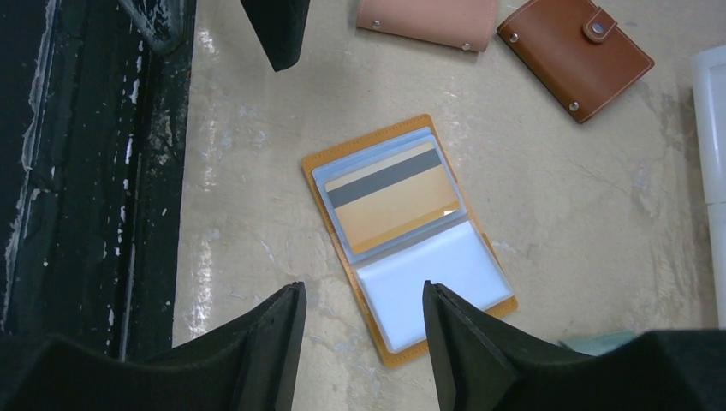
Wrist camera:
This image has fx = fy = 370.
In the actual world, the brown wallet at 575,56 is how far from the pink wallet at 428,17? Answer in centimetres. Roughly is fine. My estimate is 12 centimetres.
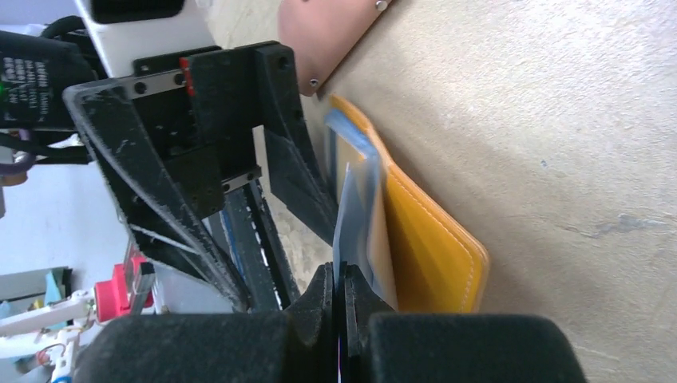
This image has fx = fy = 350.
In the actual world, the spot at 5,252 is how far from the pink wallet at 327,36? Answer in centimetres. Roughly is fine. My estimate is 318 centimetres.
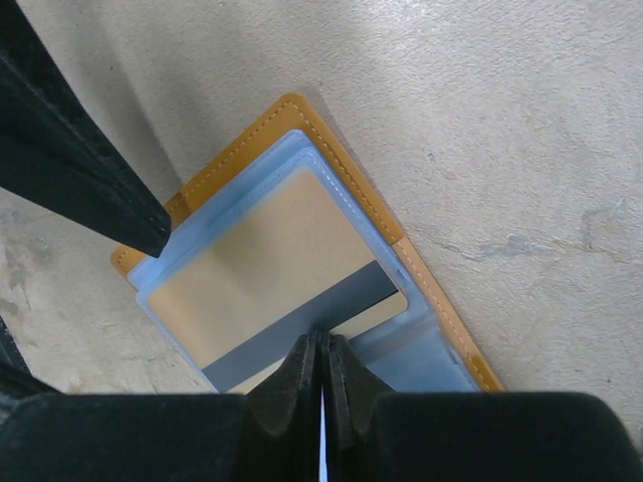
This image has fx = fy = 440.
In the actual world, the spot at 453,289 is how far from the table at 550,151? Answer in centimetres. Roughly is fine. My estimate is 5 centimetres.
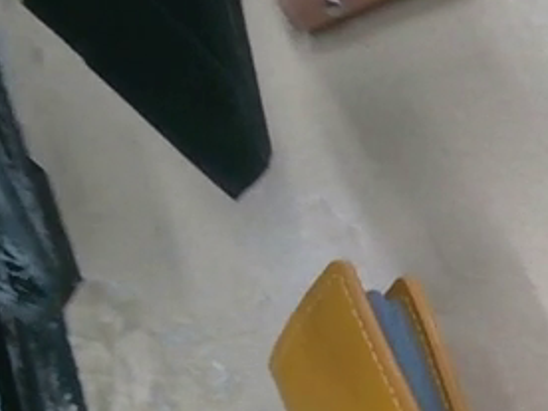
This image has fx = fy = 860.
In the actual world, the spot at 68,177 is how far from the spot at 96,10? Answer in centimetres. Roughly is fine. My estimate is 13 centimetres.
